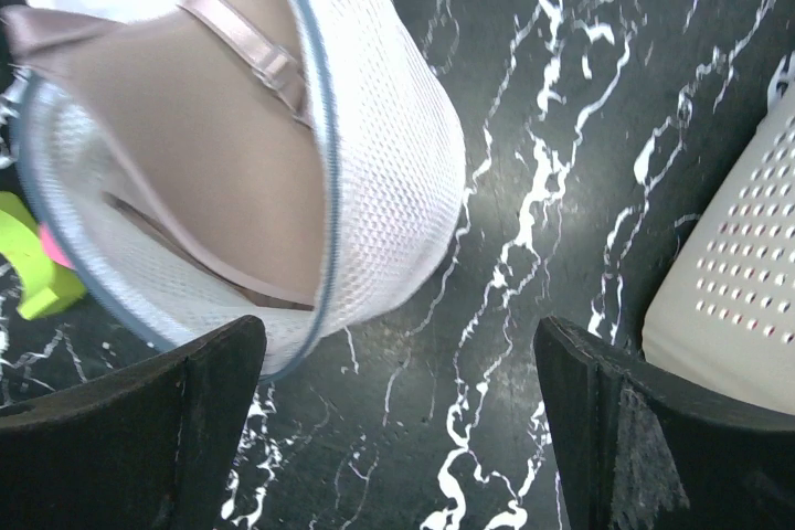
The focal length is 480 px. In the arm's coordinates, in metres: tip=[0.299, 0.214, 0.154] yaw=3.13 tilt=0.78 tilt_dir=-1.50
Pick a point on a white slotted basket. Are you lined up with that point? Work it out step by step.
White slotted basket: pixel (770, 315)
Spot straight below the gripper: (419, 282)
Offset right in the picture ≈ 0.133 m
Offset up in the picture ≈ -0.002 m
Picture right, in the arm's axes = (cos(yaw), sin(yaw)) = (cos(3.13), sin(3.13)) = (-1.000, 0.012)
Picture up, in the arm's axes = (-sin(yaw), cos(yaw)) = (-0.012, -1.000)
Move = offset right · picture right + offset up · picture up = 0.133 · (-1.000, 0.012) + (-0.002) · (-0.012, -1.000) = (-0.133, 0.004) m
Target = tip + move = (0.299, 0.214) + (-0.133, 0.004) = (0.166, 0.218) m
Length of the move = √((-0.133)² + 0.004²) = 0.133 m
Lined up (within 0.02 m)? 0.133 ≥ 0.02, so no
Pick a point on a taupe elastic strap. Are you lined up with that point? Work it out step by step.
Taupe elastic strap: pixel (276, 66)
Spot straight below the gripper: (419, 282)
Offset right in the picture ≈ -0.046 m
Offset up in the picture ≈ 0.086 m
Picture right, in the arm's axes = (cos(yaw), sin(yaw)) = (cos(3.13), sin(3.13)) = (-1.000, 0.012)
Picture up, in the arm's axes = (-sin(yaw), cos(yaw)) = (-0.012, -1.000)
Move = offset right · picture right + offset up · picture up = -0.046 · (-1.000, 0.012) + 0.086 · (-0.012, -1.000) = (0.045, -0.087) m
Target = tip + move = (0.299, 0.214) + (0.045, -0.087) = (0.344, 0.127) m
Length of the move = √(0.045² + (-0.087)²) = 0.098 m
Lined up (within 0.02 m)? 0.098 ≥ 0.02, so no
